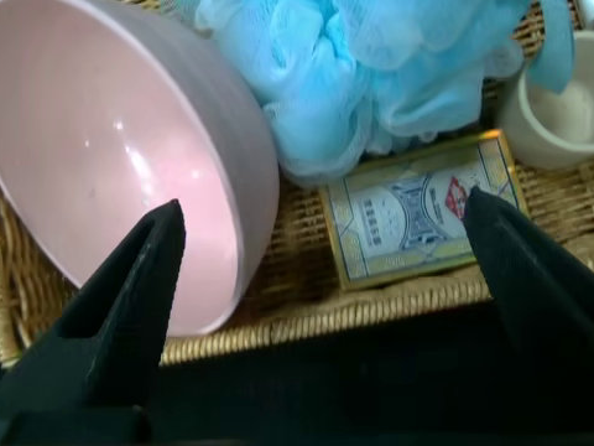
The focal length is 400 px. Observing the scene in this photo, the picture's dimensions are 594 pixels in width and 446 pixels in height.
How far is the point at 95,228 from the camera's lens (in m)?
0.199

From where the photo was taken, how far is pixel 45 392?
0.062m

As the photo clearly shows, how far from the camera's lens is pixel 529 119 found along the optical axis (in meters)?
0.179

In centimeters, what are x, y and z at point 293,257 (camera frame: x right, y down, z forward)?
(-0.2, 1.9, 22.6)

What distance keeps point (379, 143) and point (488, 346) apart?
0.125m

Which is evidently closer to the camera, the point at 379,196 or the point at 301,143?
the point at 301,143

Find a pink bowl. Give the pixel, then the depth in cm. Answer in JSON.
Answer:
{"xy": [114, 149], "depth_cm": 20.1}

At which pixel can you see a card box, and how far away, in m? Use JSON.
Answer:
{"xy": [417, 208], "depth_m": 0.200}

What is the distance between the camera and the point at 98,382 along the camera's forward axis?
0.213 feet

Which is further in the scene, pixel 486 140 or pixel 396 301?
pixel 486 140

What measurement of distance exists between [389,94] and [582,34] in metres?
0.100

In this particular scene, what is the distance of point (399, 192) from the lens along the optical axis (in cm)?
20.2

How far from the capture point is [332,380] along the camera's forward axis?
22.3 centimetres

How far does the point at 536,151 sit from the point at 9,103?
242 millimetres

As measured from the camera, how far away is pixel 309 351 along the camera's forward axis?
0.226 m

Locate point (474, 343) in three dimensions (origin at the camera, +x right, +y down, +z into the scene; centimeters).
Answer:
(9.6, 6.5, 21.6)

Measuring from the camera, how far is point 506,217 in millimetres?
104

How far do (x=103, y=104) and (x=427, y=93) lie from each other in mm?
149

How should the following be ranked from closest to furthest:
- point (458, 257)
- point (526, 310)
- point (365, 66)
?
point (526, 310), point (365, 66), point (458, 257)
